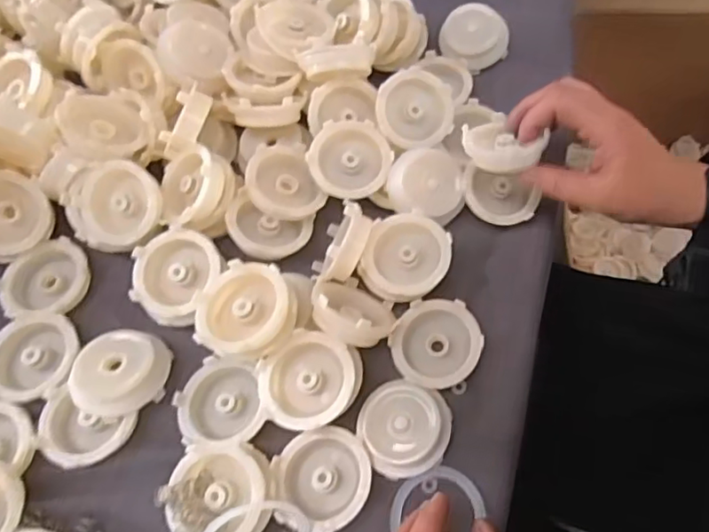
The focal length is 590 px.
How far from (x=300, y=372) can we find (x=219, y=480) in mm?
69

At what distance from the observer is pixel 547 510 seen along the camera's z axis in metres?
0.51

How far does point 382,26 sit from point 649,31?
0.64 meters

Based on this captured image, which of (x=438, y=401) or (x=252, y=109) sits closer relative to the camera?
(x=438, y=401)

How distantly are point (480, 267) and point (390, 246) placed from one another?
0.06 m

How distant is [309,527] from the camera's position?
33.9 cm

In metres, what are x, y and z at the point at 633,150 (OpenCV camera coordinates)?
(0.163, -0.067, 0.319)

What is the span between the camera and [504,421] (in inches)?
13.77

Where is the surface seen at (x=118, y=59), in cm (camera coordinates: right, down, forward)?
(-16.6, -15.1, 46.0)

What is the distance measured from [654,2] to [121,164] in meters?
0.80

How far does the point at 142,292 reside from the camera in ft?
1.33

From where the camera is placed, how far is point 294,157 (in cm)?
42.3

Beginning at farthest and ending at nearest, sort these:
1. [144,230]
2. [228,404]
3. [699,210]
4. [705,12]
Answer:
[705,12], [144,230], [228,404], [699,210]

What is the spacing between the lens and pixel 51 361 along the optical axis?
422mm

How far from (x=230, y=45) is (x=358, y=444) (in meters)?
0.30

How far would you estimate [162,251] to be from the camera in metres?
0.41

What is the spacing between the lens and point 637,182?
1.038 ft

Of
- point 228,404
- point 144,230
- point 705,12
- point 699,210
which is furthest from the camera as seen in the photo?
point 705,12

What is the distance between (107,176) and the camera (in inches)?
16.31

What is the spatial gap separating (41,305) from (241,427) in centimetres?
16.8

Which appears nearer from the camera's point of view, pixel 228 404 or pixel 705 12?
pixel 228 404

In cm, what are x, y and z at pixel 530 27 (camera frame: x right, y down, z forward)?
(14.4, -19.6, 45.7)

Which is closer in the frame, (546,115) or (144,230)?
(546,115)
